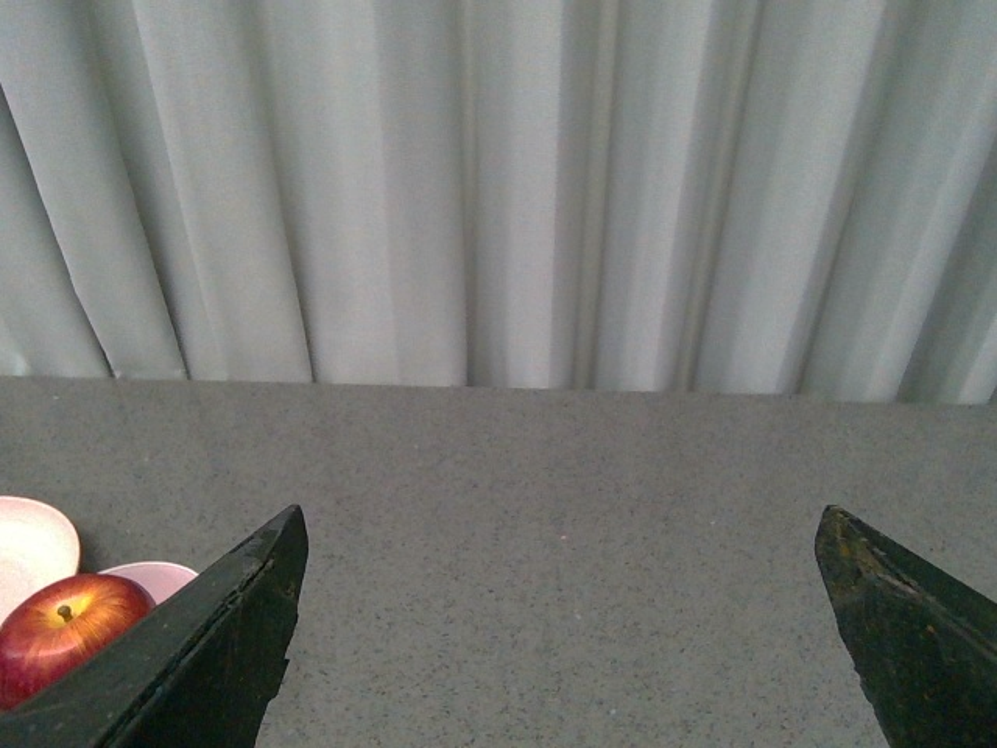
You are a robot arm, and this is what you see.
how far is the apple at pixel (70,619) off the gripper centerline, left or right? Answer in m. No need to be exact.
Left: 0.24 m.

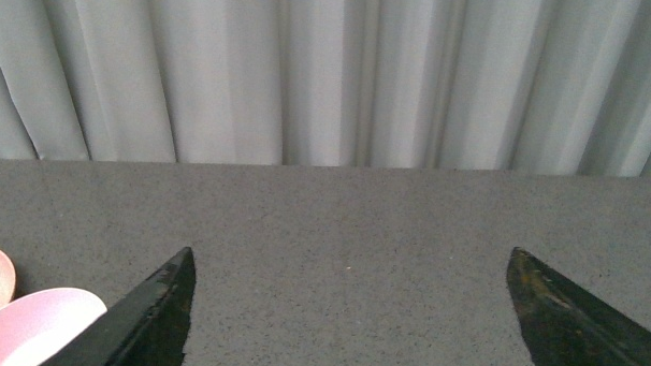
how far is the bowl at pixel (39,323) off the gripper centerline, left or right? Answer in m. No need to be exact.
Left: 0.26 m.

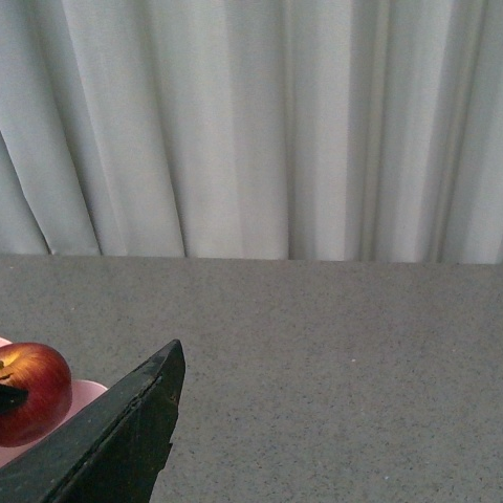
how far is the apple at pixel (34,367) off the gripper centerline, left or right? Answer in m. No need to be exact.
Left: 0.20 m.

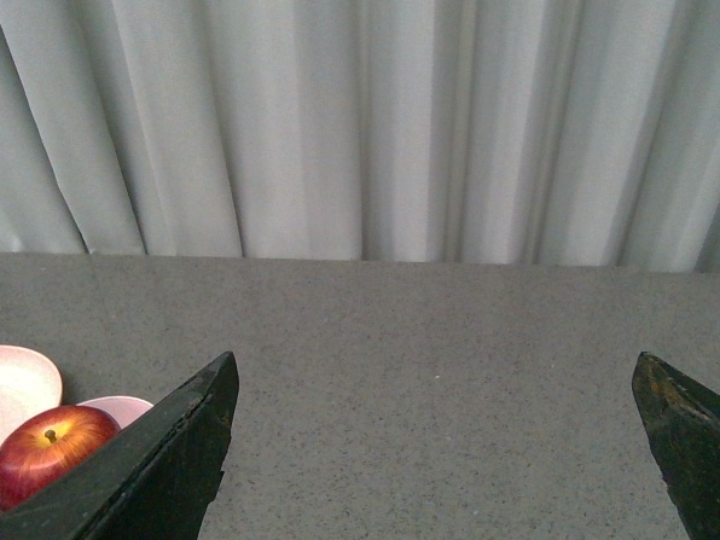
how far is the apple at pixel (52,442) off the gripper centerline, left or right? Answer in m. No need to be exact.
Left: 0.24 m.

